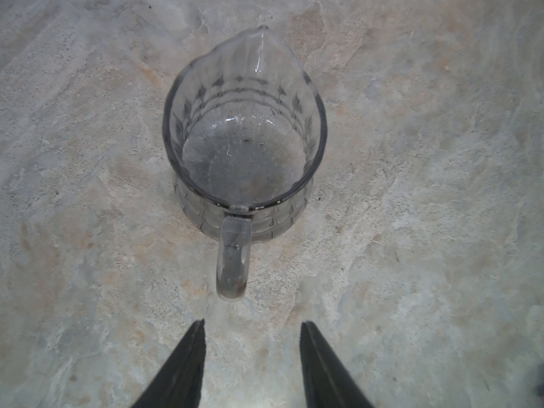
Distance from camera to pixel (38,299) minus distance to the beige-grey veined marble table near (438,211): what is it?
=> -0.055 m
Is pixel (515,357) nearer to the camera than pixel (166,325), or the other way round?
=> pixel (166,325)
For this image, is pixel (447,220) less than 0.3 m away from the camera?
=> yes
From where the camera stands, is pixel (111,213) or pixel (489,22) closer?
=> pixel (111,213)
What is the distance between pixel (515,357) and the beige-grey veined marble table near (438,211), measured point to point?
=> 0.127 m
